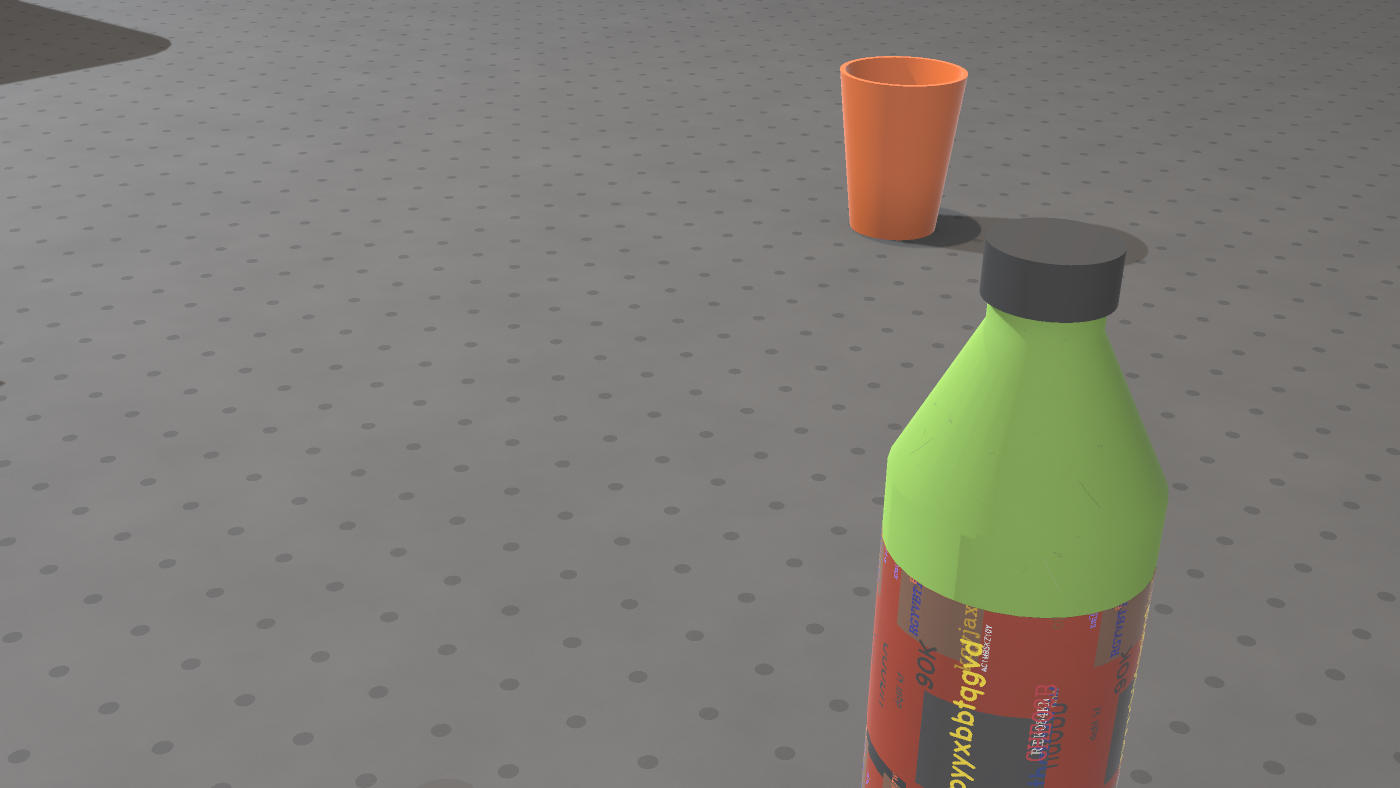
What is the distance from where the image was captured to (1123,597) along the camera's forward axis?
32.0 centimetres

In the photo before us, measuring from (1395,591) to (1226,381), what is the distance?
0.586ft

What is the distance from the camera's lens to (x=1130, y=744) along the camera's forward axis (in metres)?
0.449

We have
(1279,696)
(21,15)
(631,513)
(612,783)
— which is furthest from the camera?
(21,15)

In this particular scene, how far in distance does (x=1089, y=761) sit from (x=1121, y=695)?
0.018 meters

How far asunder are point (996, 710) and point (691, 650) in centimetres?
17.8

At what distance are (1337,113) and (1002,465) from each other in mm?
964

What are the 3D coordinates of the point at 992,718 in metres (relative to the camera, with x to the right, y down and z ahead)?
(0.067, 0.074, 0.329)

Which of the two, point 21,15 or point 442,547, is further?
point 21,15

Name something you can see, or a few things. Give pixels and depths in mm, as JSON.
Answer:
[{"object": "bottle", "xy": [1018, 537], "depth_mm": 308}]

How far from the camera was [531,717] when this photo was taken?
45.8 centimetres

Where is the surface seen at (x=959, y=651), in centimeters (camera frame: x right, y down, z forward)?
(5.9, 5.8, 32.5)

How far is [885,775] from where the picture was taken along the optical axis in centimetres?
35.8

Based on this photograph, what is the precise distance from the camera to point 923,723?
34.0 centimetres

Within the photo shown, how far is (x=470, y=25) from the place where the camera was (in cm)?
139.1

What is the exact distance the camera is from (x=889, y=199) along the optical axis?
0.846 meters

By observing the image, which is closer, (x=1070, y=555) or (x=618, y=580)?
(x=1070, y=555)

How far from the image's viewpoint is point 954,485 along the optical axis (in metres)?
0.315
